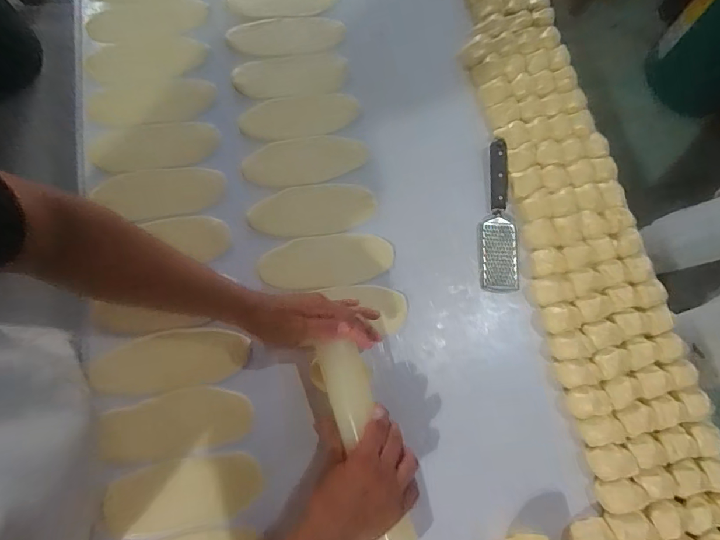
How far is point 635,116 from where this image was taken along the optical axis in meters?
1.685

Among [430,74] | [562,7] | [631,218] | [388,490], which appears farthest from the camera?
[562,7]

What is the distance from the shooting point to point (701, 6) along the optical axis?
55.40 inches

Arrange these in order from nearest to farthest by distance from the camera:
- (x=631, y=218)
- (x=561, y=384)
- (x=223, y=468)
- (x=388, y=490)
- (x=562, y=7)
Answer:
(x=388, y=490), (x=223, y=468), (x=561, y=384), (x=631, y=218), (x=562, y=7)

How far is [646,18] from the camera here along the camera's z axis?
72.05 inches

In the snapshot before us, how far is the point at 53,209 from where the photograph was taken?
0.394m

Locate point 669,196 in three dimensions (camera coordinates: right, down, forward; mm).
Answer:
(1277, -305, 1745)

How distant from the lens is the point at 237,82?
2.208ft

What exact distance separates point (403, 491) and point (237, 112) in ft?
1.892

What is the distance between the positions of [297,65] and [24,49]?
1.483m

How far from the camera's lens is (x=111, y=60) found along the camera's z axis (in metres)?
0.686

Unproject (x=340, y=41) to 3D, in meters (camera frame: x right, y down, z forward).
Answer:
(-0.033, -0.389, 0.718)

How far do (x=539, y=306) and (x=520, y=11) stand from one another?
0.505 m

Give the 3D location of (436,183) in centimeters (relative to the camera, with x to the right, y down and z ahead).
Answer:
(11.4, -13.0, 63.6)

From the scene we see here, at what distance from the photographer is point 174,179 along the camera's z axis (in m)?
0.619

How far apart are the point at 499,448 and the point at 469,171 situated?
0.391 metres

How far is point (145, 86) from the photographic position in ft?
2.187

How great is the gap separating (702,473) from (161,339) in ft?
2.304

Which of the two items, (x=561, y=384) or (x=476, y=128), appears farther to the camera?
(x=476, y=128)

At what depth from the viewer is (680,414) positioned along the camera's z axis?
0.542m

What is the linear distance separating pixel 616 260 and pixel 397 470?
42.0 centimetres

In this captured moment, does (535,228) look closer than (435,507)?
No
